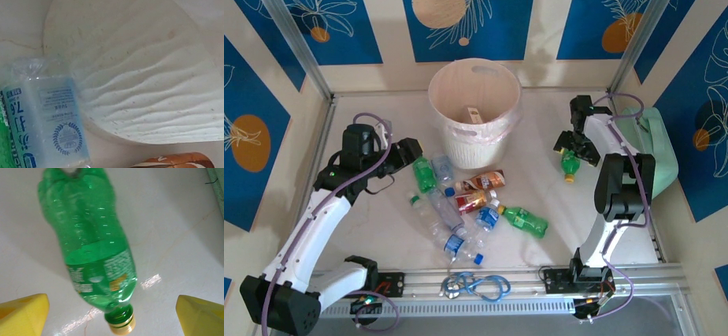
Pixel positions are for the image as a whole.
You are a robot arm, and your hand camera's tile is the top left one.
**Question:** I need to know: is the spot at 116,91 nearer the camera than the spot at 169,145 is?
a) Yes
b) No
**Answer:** a

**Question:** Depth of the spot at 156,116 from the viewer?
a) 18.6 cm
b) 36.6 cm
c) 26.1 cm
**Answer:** c

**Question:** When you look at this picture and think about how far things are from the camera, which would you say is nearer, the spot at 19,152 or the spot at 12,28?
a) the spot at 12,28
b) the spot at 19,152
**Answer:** b

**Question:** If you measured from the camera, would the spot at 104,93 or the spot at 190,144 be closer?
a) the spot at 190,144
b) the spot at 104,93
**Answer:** b

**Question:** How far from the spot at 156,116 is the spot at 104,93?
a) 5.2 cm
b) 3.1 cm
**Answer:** a

